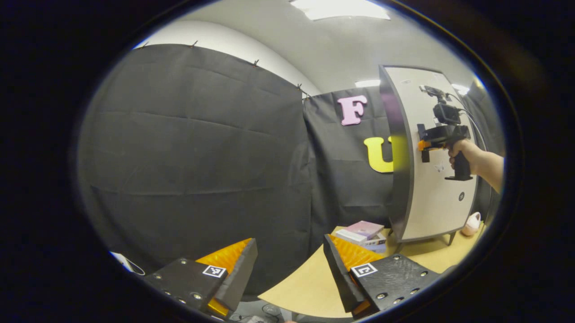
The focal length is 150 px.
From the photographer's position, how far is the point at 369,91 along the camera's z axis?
1091mm

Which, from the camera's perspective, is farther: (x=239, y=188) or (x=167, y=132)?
(x=239, y=188)

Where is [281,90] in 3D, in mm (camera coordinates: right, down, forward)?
(-48, -742, 1149)

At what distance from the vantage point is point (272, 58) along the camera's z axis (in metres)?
1.773

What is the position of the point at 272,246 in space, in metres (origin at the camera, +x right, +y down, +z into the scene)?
(-0.099, 0.637, 0.813)

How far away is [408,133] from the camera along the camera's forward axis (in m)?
0.369

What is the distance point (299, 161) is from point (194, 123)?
32.68 inches

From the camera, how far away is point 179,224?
43.3 cm

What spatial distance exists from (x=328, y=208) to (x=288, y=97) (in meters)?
1.166

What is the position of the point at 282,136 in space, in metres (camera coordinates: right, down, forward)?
(-0.033, -0.229, 1.062)

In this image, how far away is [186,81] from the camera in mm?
495

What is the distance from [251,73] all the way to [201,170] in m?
0.885

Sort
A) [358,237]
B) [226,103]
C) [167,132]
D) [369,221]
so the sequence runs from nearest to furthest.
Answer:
[167,132] → [358,237] → [226,103] → [369,221]

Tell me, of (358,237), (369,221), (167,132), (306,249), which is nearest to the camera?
(167,132)

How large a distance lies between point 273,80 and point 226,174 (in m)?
1.002

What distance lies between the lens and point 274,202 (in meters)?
0.901

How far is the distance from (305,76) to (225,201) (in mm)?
3138

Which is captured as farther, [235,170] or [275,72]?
[275,72]

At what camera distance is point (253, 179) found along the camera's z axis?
2.633ft

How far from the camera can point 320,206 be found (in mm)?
1105

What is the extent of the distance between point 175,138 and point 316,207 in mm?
1103

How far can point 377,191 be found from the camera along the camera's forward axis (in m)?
0.899

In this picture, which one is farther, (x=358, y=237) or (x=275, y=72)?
(x=275, y=72)
